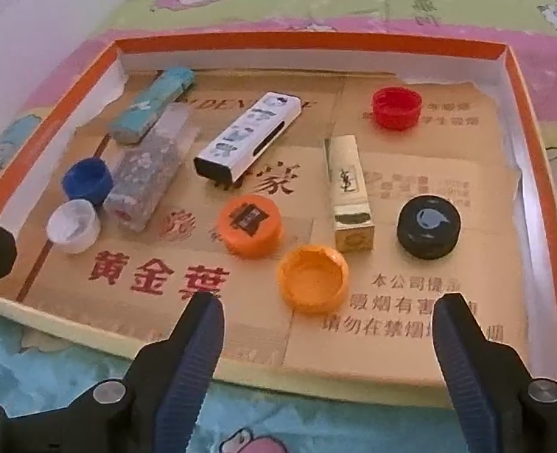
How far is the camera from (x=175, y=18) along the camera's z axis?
41.3 centimetres

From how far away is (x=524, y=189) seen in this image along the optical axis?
0.699 ft

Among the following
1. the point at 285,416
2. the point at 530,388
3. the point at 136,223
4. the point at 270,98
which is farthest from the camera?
the point at 270,98

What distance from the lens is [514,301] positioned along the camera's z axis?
182 millimetres

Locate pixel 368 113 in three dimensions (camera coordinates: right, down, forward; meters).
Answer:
(0.055, -0.070, 0.273)

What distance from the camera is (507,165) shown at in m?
0.228

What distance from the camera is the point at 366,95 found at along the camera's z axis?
0.285 m

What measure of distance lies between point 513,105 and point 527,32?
6.03 inches

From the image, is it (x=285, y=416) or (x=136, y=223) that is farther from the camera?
(x=136, y=223)

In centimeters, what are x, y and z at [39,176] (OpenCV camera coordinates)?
(-15.8, -2.9, 26.9)

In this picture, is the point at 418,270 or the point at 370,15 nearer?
the point at 418,270

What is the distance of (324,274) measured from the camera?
200 millimetres

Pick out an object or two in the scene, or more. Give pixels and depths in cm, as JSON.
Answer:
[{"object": "gold box", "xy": [350, 191], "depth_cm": 21.0}, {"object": "speckled box", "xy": [149, 173], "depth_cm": 23.5}, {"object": "teal box", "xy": [151, 106], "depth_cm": 28.9}, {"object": "shallow orange-rimmed cardboard tray", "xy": [530, 135], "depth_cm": 21.1}, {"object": "white patterned box", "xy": [250, 133], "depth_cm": 25.1}]

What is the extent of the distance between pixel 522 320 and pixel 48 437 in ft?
0.596

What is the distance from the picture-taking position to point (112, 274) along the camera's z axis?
224 mm

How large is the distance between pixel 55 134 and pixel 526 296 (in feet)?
0.974

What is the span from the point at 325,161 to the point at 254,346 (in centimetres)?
11.0

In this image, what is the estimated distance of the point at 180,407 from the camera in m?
0.090
